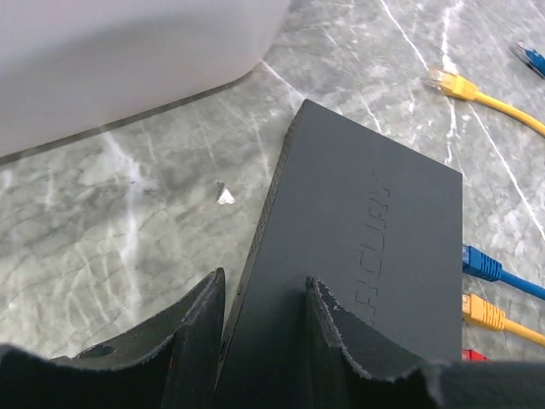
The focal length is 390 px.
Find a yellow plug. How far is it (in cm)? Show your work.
Position in the image: (455, 86)
Edges: (428, 77), (477, 93)
Apparent size = sqrt((477 - 428)^2 + (93 - 77)^2) = 52 px
Actual size ≈ 3.8 cm
Depth = focal length * actual size / apparent size = 390 * 3.8 / 52 = 28.5 cm
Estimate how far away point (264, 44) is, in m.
0.206
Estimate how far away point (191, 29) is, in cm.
14.9
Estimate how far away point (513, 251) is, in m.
0.241
